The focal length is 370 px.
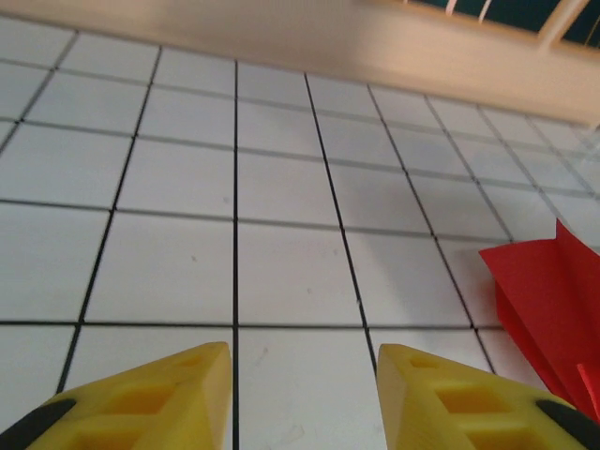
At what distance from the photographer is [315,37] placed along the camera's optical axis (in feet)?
1.771

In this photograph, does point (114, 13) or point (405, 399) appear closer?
point (405, 399)

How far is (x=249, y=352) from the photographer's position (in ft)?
0.822

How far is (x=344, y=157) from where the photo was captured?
428 millimetres

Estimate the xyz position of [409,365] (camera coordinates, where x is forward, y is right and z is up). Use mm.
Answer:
(78, 23, -29)

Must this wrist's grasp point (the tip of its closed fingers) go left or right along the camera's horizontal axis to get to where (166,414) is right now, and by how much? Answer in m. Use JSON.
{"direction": "left", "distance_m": 0.023}

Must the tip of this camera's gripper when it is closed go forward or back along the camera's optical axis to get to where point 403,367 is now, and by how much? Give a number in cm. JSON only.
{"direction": "back", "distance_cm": 1.7}

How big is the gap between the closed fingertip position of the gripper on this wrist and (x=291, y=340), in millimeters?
176

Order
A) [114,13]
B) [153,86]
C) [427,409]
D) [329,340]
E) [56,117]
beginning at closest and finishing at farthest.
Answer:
[427,409] → [329,340] → [56,117] → [153,86] → [114,13]

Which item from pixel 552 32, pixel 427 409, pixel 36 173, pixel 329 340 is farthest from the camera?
pixel 552 32

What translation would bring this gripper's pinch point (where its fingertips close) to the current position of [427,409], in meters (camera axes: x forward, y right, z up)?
(-0.031, 0.020, 0.003)

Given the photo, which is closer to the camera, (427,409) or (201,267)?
(427,409)

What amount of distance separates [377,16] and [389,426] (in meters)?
0.572

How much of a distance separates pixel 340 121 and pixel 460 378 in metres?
0.440

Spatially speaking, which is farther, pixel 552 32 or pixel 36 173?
pixel 552 32

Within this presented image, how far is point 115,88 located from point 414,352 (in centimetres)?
43.7

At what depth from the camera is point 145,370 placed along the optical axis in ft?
0.249

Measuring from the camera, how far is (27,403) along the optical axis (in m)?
0.201

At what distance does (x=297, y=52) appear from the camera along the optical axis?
551 mm

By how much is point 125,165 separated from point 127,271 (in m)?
0.117

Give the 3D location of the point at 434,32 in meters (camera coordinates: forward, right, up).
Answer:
(0.555, 0.206, 0.294)

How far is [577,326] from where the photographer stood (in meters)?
0.281

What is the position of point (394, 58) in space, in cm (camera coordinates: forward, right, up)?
(57.5, 15.0, 26.3)

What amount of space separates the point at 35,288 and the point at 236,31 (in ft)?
1.413

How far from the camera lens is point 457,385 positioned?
0.234 feet

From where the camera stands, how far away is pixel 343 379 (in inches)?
9.99

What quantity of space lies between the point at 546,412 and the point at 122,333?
9.38 inches
